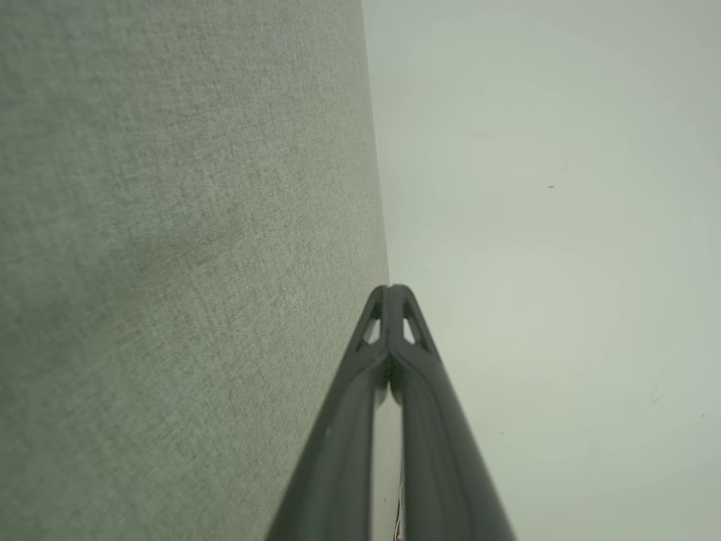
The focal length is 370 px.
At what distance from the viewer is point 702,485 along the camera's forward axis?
46.5cm

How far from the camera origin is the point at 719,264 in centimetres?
40.0

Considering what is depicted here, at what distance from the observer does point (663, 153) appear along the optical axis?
39.3cm

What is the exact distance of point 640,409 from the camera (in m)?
0.40

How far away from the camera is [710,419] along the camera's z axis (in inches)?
17.33

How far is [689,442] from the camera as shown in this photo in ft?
1.46

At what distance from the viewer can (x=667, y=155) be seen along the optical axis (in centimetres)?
39.1

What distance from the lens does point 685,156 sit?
14.99 inches

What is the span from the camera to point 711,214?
0.38 m
